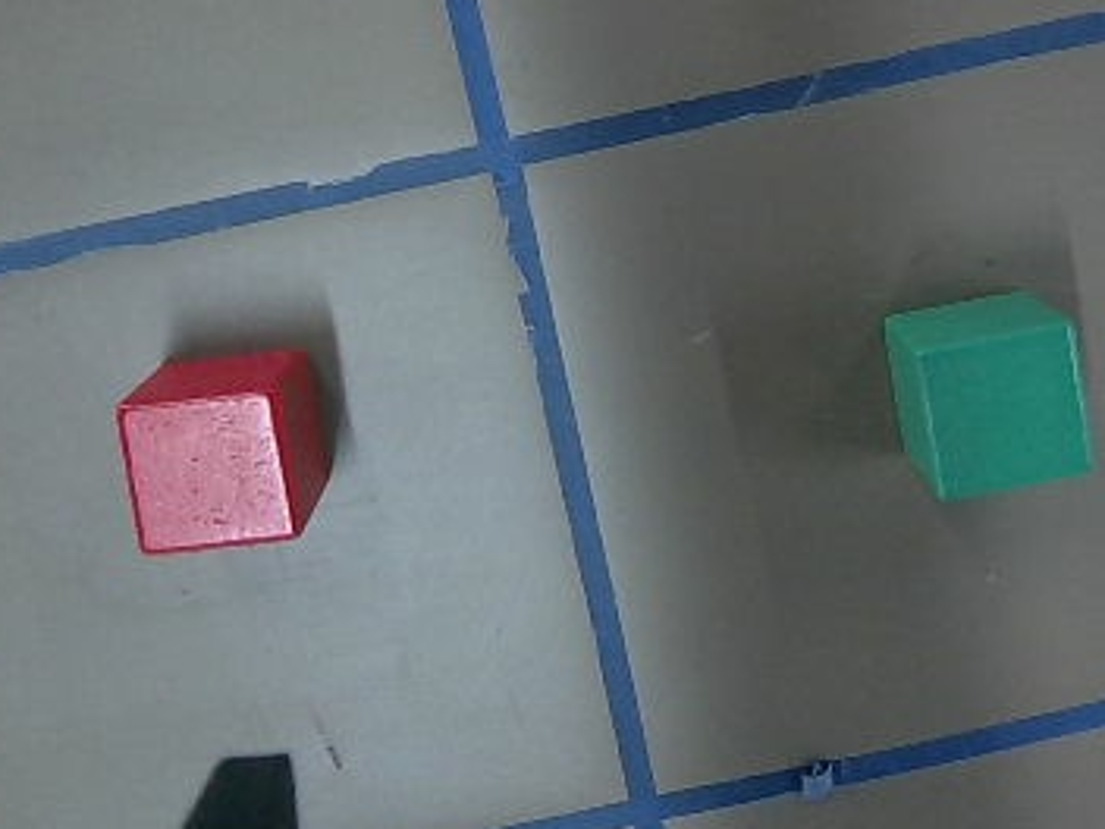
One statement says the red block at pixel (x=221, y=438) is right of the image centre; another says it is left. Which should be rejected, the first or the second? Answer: the first
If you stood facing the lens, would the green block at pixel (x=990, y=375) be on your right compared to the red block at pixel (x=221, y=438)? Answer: no
